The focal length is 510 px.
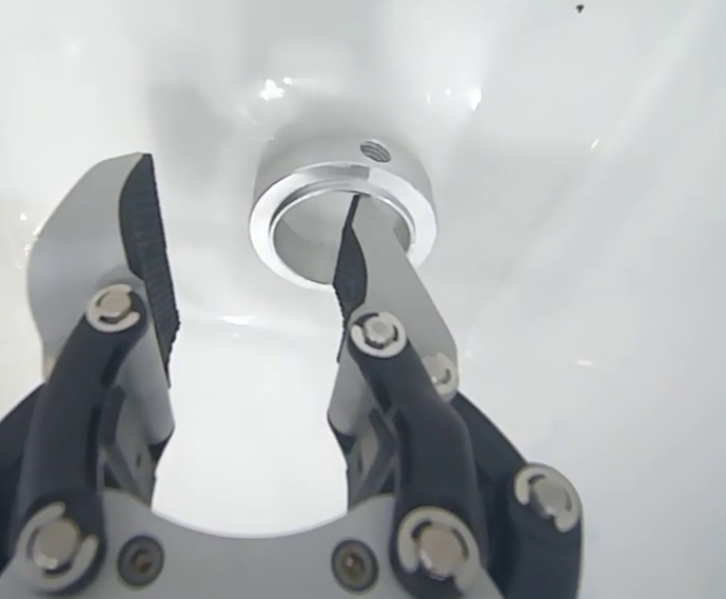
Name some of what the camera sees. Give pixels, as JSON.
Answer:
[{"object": "ring", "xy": [316, 167]}]

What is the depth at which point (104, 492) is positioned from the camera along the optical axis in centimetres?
6.4

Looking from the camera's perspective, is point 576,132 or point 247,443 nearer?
point 576,132

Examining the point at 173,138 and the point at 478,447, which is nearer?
the point at 478,447

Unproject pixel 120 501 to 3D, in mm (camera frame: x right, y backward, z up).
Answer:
(-30, -63, -26)

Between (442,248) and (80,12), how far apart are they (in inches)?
4.65

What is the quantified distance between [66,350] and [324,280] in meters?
0.085

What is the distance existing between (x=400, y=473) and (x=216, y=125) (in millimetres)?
91

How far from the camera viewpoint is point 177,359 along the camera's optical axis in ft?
0.687

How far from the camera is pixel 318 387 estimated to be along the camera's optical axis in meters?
0.227

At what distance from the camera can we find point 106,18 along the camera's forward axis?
9.6cm

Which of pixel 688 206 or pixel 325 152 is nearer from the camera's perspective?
pixel 325 152

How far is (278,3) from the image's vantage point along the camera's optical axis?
0.097 meters

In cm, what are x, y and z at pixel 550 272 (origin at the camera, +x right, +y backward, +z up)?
(5.6, -17.0, 0.9)

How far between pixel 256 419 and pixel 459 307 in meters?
0.122

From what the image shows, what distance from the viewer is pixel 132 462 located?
0.255 feet

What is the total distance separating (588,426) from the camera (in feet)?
0.842

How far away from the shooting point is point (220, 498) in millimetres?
341
